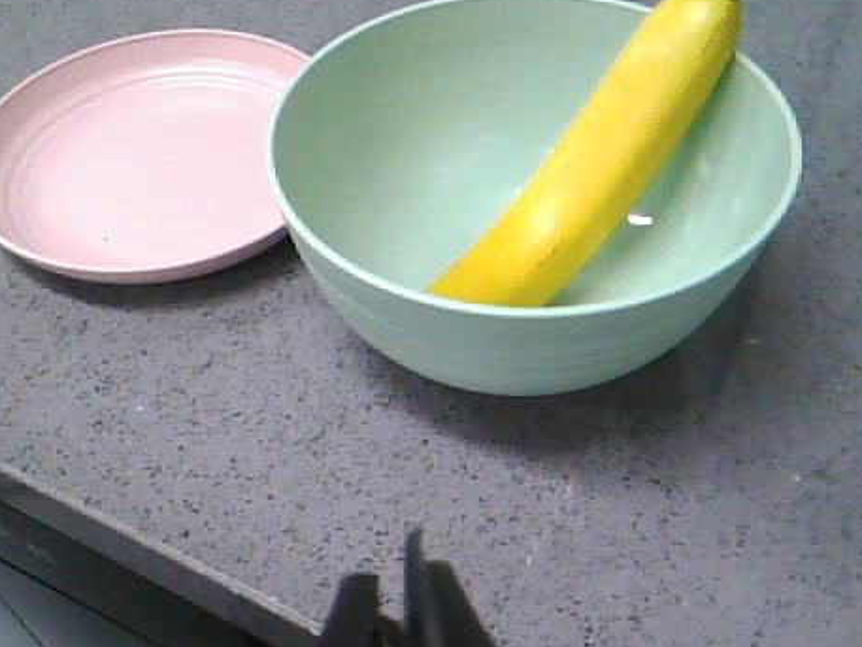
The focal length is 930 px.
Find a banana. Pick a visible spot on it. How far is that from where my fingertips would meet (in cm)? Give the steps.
Where the fingertips would meet: at (406, 642), depth ≈ 11.7 cm
Banana: at (638, 112), depth ≈ 36.3 cm
Ahead = object depth − fingertip depth = 36.3 − 11.7 = 24.6 cm
Right of the fingertips ≈ 9.6 cm
Down from the fingertips ≈ -13.9 cm
Distance = √(ahead² + right² + down²) = √(24.6² + 9.6² + (-13.9)²) = 29.8 cm
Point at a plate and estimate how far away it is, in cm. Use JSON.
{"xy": [117, 168], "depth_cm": 49.5}
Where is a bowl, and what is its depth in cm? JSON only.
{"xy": [415, 125], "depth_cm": 42.7}
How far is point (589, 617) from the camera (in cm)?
32.6
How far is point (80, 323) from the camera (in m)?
0.43
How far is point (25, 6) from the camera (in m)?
0.61
